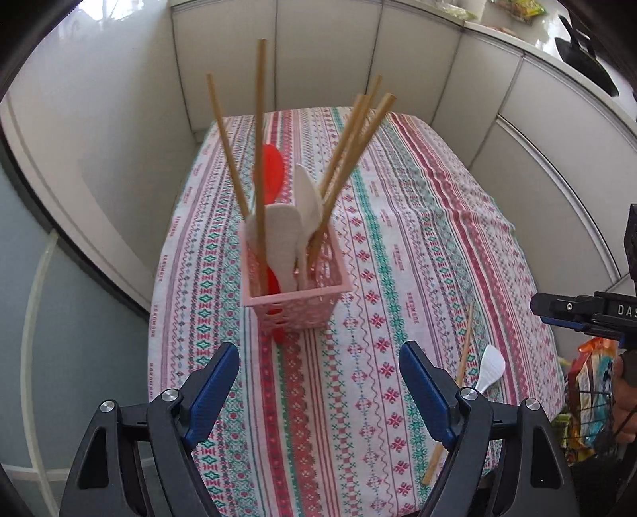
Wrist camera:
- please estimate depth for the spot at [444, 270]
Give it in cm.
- 31.7 cm.
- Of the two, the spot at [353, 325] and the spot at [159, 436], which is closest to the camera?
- The spot at [159, 436].
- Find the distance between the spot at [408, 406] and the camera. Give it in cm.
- 23.0 cm.
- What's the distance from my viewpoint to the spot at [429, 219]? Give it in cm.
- 35.6 cm.
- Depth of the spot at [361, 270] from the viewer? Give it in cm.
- 30.4 cm.
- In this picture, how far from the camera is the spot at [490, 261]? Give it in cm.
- 33.5 cm.
